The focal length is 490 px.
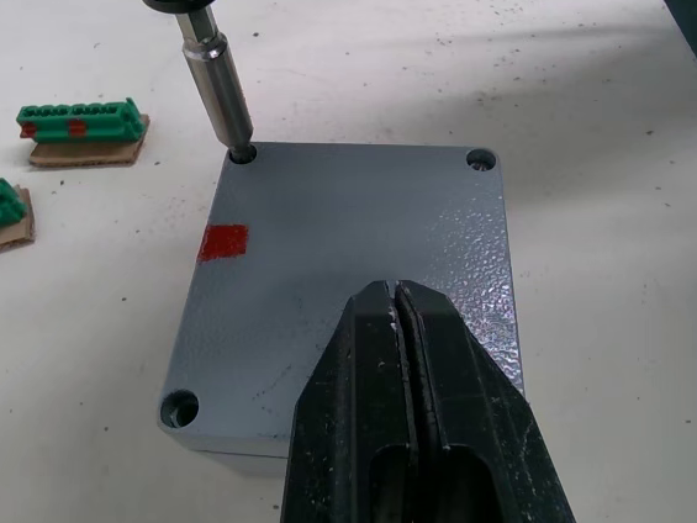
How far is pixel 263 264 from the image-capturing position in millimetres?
109

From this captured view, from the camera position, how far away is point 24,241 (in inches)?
7.18

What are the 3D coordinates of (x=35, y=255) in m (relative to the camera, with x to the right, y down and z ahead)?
(-0.119, -0.002, 0.181)

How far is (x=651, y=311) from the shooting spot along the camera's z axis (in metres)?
0.162

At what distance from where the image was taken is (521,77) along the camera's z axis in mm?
225

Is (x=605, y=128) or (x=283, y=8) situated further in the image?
(x=283, y=8)

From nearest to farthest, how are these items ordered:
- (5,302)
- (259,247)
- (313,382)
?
1. (313,382)
2. (259,247)
3. (5,302)

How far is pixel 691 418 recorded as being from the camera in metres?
0.144

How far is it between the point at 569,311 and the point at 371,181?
89 mm

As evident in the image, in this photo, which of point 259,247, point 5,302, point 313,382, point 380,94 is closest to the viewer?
point 313,382

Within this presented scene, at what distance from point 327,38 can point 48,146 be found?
139 mm

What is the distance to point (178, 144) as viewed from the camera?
20.9 cm

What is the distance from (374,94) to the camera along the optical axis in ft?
0.725

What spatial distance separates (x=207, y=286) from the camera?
4.20 inches

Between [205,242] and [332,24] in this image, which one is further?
[332,24]

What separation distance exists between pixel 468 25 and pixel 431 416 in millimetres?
238

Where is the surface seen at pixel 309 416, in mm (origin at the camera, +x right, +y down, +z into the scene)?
(-5, 21, 65)

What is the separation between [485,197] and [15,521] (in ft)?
0.513

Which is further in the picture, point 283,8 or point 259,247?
point 283,8

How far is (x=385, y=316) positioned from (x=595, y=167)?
5.99 inches

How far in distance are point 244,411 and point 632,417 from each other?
0.119m

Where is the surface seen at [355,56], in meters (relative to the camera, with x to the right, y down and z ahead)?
(0.004, -0.101, 0.235)

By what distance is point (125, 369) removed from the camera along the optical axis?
0.513ft
